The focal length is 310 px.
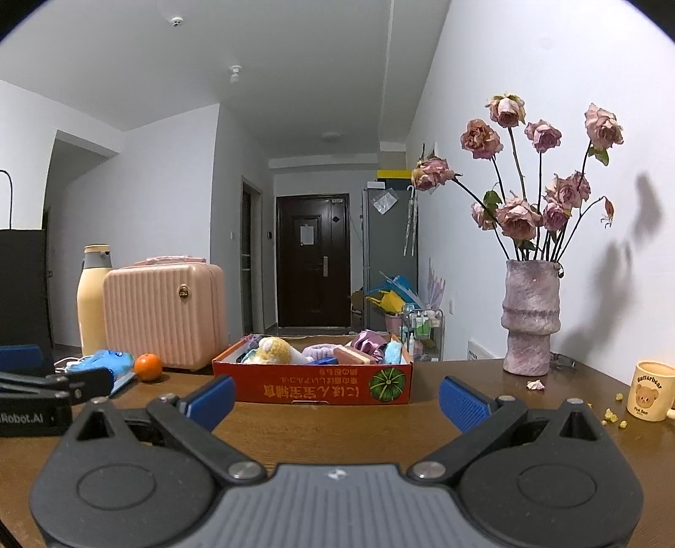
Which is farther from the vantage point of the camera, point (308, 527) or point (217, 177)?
point (217, 177)

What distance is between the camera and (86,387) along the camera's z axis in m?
0.135

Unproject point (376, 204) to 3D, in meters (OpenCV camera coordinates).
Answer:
(0.391, -1.023, 3.087)

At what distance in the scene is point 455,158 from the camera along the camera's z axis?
1.640 metres

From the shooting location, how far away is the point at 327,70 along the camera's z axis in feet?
7.210

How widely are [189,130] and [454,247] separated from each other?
2.811 m

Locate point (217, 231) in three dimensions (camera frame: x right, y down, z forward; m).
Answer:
(-1.212, -0.730, 2.916)

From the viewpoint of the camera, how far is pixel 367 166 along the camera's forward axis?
4586mm

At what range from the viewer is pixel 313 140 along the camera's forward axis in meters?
3.846

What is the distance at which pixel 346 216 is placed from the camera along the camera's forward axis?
4851 mm

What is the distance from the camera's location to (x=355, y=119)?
3.214 m

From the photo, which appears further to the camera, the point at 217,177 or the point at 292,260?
the point at 292,260

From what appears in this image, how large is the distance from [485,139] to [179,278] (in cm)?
64.7

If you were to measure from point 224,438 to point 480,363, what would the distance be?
580 millimetres

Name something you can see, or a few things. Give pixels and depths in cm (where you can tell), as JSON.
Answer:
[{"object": "yellow plush toy", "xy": [274, 349], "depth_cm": 52.7}, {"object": "bear mug", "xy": [649, 390]}]

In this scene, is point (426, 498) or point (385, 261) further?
point (385, 261)

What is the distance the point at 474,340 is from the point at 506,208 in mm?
1205

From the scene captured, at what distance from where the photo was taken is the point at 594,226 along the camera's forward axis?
1.800 ft
